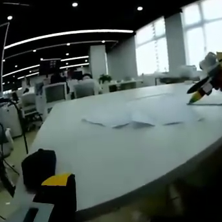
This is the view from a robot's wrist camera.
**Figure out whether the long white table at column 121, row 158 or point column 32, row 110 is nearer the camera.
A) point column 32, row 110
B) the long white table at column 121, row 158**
B)

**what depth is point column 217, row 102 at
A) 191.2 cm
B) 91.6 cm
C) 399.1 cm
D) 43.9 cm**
D)

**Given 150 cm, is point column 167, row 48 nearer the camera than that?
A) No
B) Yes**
A)

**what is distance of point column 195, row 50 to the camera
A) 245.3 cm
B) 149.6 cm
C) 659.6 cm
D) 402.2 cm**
A)

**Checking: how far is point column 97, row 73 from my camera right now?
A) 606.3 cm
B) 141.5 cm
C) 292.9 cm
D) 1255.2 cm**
A)

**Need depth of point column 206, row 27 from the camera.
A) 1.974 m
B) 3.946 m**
A)

